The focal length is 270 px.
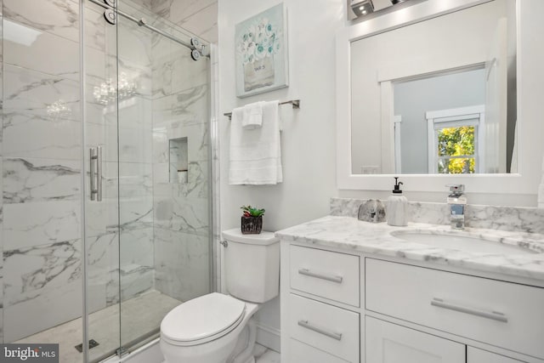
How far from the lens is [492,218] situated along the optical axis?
1042 millimetres

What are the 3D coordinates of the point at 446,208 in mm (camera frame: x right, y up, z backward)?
(739, -115, -1128)

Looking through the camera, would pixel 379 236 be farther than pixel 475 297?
Yes

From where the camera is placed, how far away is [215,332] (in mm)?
1126

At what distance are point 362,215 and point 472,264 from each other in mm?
611

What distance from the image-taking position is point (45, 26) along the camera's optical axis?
1.79m

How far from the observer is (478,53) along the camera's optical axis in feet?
3.58

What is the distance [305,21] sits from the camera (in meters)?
1.51

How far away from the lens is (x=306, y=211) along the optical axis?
1.54 meters

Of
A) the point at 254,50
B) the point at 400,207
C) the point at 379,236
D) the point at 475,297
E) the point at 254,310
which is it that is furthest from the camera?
the point at 254,50

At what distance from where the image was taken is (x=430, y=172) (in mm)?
1196

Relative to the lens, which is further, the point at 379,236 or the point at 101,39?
the point at 101,39

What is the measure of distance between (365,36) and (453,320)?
1266 mm

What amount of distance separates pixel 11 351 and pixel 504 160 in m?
2.63

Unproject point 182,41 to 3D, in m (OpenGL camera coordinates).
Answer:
(-0.60, 0.93, -1.78)

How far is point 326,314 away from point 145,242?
1.18m

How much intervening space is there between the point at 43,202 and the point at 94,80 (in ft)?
3.08

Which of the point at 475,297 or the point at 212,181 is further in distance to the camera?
the point at 212,181

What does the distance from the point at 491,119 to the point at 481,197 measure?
32 cm

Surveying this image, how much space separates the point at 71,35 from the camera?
1910 millimetres

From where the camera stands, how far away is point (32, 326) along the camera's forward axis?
171cm

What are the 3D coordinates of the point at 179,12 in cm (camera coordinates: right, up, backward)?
(-76, 139, -219)

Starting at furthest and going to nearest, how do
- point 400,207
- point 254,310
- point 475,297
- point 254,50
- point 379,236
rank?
point 254,50
point 254,310
point 400,207
point 379,236
point 475,297
